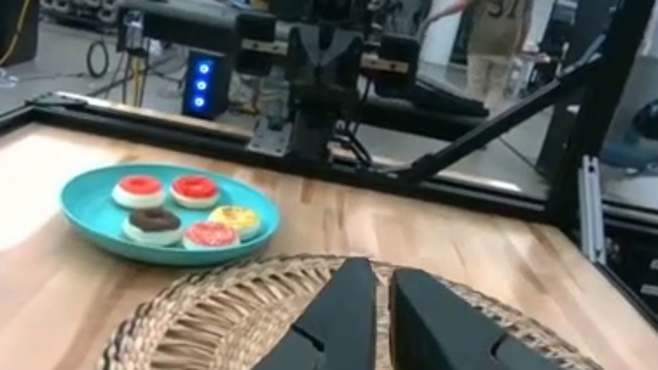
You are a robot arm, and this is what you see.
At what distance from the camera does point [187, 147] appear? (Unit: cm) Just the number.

62.6

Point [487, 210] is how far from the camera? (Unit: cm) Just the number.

64.3

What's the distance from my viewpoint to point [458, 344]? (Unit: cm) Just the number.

7.1

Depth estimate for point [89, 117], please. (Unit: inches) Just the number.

24.2

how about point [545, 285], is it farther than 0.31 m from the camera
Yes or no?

yes

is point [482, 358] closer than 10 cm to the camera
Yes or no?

yes

